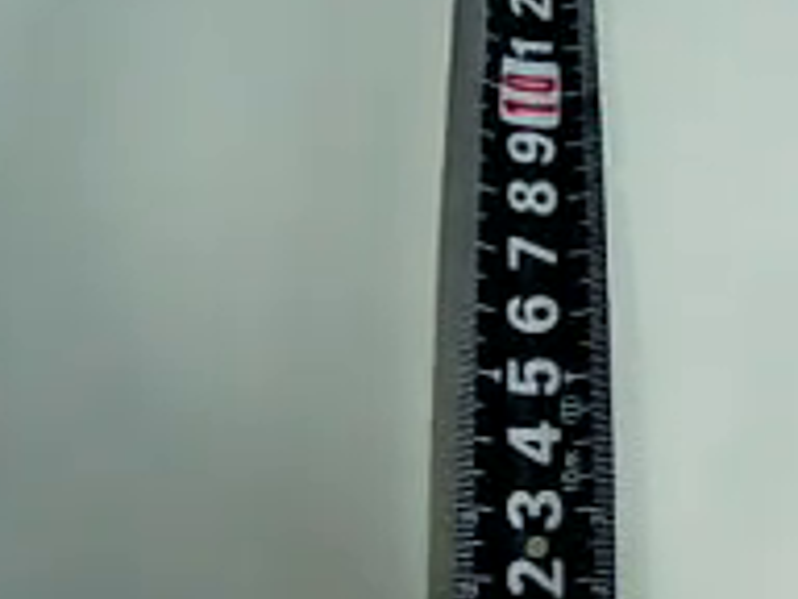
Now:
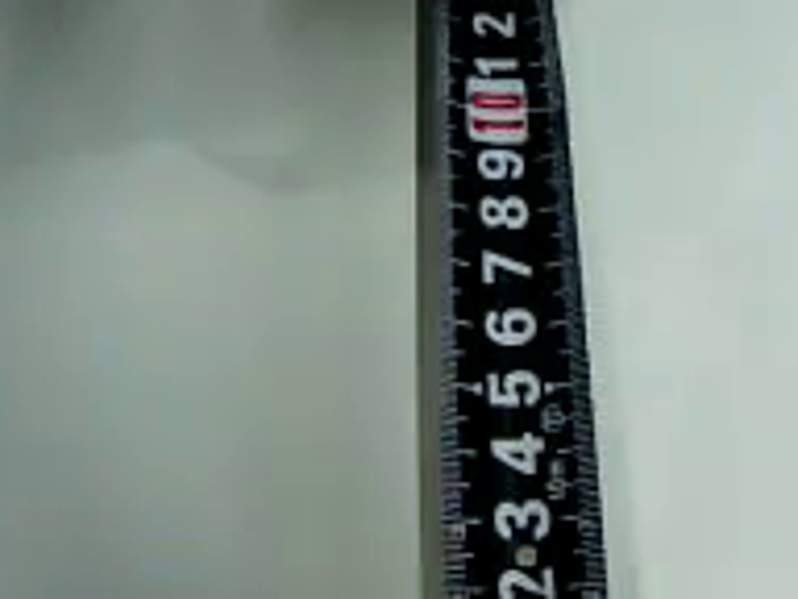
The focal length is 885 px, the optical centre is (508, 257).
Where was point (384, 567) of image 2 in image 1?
[426, 12]
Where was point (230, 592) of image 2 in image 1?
[299, 33]
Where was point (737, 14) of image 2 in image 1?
out of view
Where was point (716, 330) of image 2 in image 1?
out of view
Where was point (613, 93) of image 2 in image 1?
out of view
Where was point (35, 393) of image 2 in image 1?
out of view
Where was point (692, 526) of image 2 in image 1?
out of view
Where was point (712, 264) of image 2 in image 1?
out of view
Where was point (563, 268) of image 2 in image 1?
out of view
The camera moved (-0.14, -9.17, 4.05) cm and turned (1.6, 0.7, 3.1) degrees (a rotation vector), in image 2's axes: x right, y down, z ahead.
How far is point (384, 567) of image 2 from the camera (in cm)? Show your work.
In image 1: (426, 12)
Lens distortion: too large to triangulate
Depth ≈ 13.2 cm
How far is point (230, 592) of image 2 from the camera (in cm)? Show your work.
In image 1: (299, 33)
Lens distortion: too large to triangulate
Depth ≈ 13.0 cm
